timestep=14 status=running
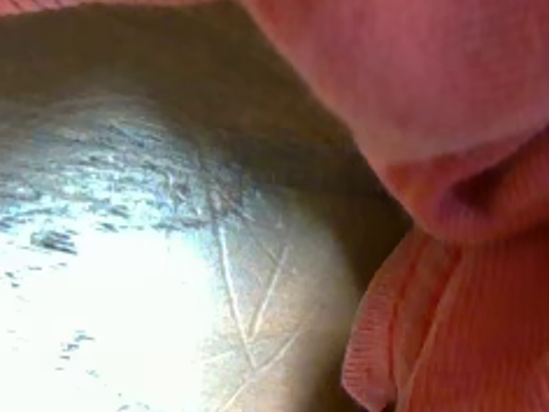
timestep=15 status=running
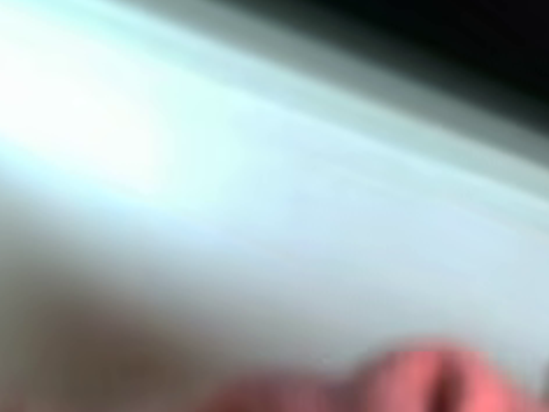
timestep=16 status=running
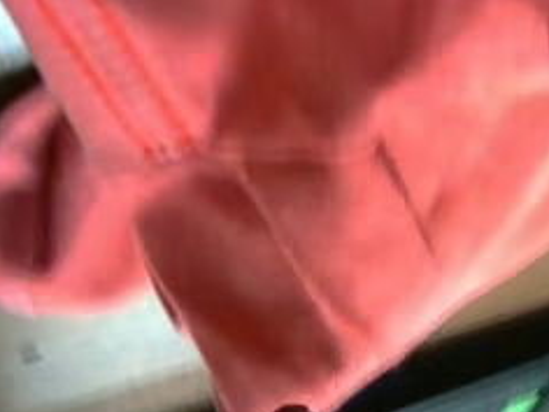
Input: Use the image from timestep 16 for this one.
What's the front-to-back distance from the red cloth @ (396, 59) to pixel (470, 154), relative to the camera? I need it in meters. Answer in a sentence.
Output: Pixel (470, 154) is 0.030 m farther back.
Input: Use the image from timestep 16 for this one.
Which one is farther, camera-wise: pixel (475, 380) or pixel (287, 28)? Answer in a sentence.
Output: Pixel (475, 380), it's more distant.
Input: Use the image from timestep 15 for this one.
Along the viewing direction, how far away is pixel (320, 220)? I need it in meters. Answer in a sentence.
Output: It's about 0.533 m away.
